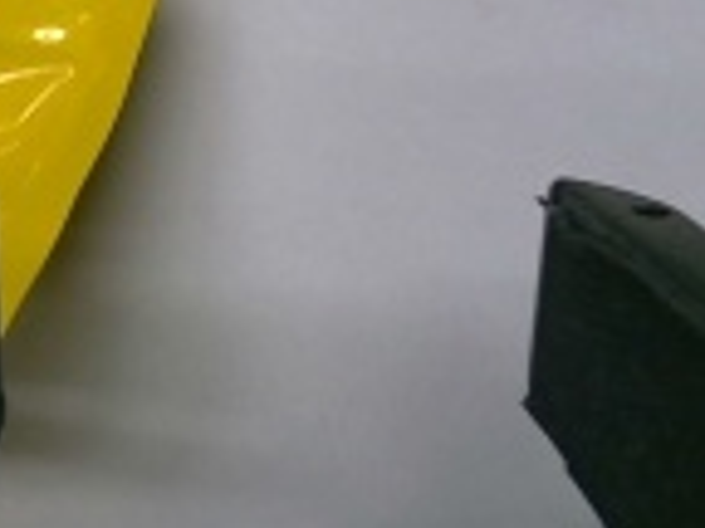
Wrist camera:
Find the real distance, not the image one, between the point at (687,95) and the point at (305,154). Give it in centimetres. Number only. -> 6.0
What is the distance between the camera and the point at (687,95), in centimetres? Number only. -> 17.3
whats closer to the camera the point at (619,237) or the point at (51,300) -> point at (619,237)
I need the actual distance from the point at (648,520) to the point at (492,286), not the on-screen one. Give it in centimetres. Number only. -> 7.3
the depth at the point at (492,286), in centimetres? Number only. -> 16.0
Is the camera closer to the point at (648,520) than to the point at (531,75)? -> Yes
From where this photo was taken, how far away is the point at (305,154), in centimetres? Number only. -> 17.5
